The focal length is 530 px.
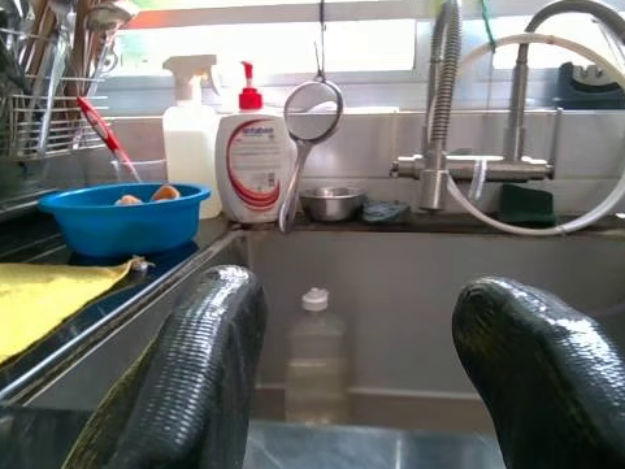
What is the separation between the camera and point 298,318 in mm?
597

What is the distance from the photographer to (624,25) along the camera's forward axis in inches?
19.07

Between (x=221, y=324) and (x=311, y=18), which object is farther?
(x=311, y=18)

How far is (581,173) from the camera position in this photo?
0.620 metres

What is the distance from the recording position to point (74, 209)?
48.0 cm

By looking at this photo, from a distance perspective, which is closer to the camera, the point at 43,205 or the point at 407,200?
the point at 43,205

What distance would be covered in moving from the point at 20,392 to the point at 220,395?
0.255m

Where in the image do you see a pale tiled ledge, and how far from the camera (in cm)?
(354,144), 67.1 cm

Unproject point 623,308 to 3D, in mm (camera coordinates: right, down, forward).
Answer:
(368, 88, 599)

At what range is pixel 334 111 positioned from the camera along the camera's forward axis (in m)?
0.653

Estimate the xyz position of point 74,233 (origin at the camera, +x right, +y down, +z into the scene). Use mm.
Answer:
(-222, -1, 495)

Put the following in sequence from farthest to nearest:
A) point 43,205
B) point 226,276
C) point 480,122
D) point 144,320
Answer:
point 480,122 > point 43,205 > point 144,320 > point 226,276

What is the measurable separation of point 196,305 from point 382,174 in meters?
0.608

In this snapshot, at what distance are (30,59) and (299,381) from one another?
1.504 ft

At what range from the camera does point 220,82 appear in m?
0.658

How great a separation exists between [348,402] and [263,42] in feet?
1.597

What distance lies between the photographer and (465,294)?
9.9 cm

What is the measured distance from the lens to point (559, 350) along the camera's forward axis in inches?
2.58
